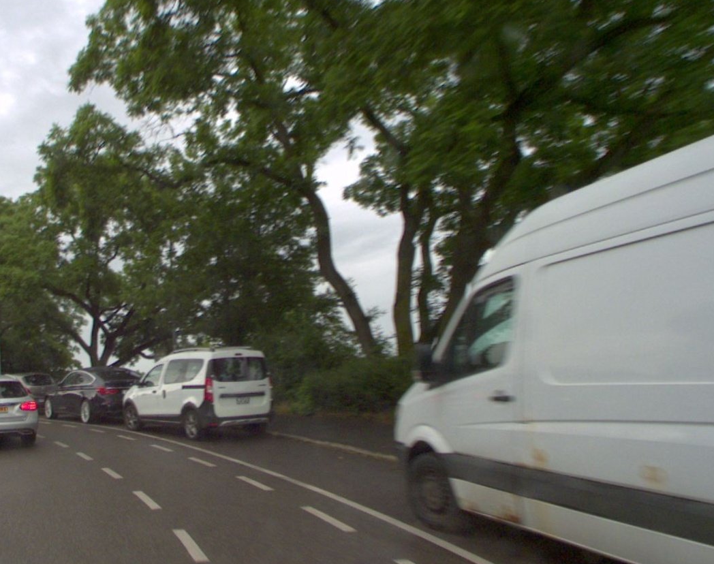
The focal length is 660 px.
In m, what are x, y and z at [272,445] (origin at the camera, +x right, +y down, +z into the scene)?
(-1.51, 2.87, 11.65)

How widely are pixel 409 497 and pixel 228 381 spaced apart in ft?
22.8

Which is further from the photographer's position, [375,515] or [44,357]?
[44,357]

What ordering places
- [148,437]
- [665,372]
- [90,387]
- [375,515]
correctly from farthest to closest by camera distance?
[90,387], [148,437], [375,515], [665,372]

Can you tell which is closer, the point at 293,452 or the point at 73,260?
the point at 293,452

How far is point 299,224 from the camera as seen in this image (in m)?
21.1

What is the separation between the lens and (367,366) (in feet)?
47.6

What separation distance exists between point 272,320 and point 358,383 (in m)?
8.76

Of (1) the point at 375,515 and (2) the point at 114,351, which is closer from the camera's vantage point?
(1) the point at 375,515

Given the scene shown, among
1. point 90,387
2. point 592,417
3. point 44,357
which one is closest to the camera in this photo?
point 592,417

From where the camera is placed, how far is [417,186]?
9.52m

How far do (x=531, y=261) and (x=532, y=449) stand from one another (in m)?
1.25

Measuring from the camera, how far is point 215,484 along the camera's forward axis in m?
8.00

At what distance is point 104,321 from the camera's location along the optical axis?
30297mm

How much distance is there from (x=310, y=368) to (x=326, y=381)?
273cm

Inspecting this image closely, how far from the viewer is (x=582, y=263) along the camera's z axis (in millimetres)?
4650

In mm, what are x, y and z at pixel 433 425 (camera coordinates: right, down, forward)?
(597, 1231, 6019)

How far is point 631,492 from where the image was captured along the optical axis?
411 cm

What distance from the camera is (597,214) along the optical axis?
4.60 m

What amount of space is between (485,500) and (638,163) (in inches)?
99.4

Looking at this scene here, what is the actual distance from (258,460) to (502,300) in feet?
19.6

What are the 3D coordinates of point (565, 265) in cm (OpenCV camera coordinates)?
(122, -7, 480)

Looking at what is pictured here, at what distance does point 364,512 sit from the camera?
273 inches
